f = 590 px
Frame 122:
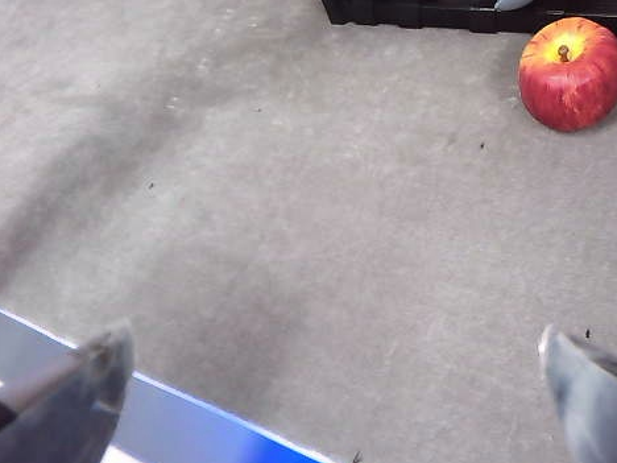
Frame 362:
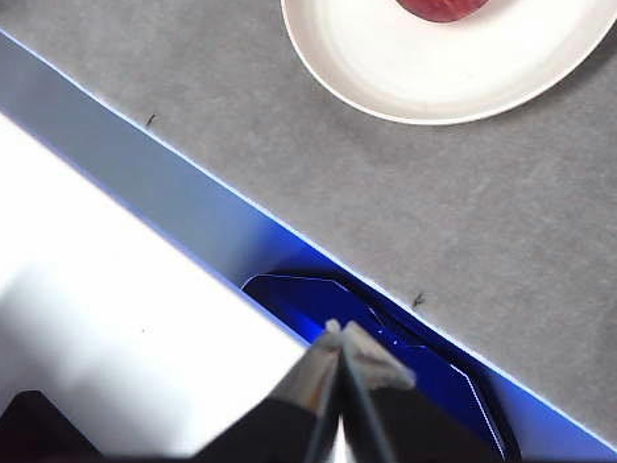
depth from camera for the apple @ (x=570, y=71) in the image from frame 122 About 0.381 m
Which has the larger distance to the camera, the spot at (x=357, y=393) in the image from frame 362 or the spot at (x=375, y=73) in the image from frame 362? The spot at (x=375, y=73) in the image from frame 362
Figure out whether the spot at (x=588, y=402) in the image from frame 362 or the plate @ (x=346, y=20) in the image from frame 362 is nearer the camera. The spot at (x=588, y=402) in the image from frame 362
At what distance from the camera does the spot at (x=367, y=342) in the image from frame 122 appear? About 0.407 m
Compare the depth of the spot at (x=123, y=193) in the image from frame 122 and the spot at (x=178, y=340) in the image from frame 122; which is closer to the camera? The spot at (x=178, y=340) in the image from frame 122
